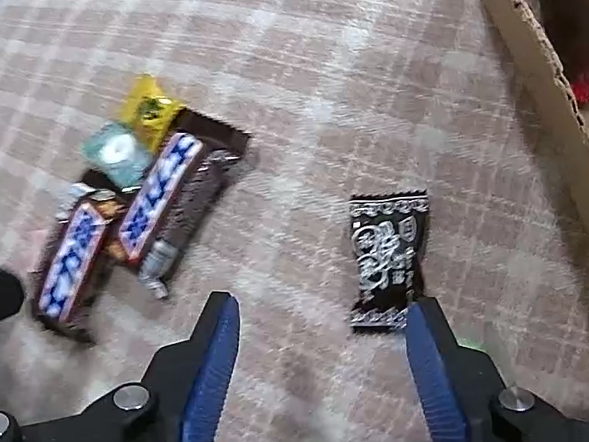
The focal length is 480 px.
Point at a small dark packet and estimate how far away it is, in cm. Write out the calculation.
Pixel: (385, 223)
Edge pixels: (389, 195), (389, 329)
Apparent size = 329 - 195 = 134 px
Actual size ≈ 4.9 cm
Distance = focal length · actual size / apparent size = 480 · 4.9 / 134 = 17.6 cm
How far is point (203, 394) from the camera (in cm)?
8.3
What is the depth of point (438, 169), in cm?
17.8
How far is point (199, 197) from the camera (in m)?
0.187
